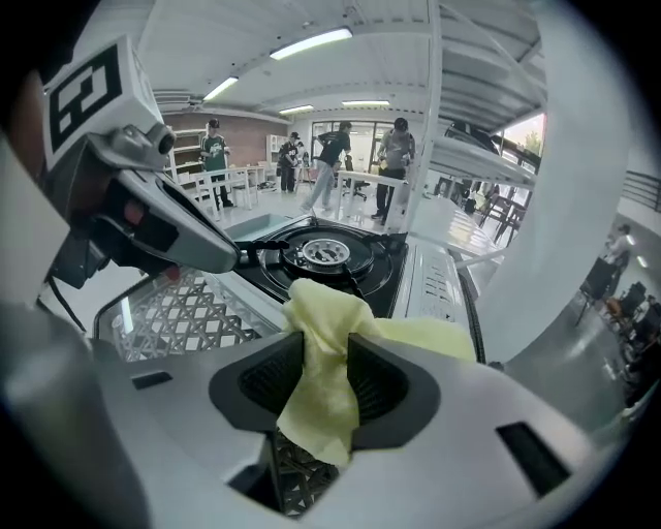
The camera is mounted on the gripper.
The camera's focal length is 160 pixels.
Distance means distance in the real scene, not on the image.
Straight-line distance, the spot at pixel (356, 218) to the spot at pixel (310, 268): 258.0 centimeters.
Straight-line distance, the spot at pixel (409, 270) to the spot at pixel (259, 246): 20.2 centimeters.
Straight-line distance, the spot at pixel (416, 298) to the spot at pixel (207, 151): 342.2 centimeters.
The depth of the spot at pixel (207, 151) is 197.3 centimeters.
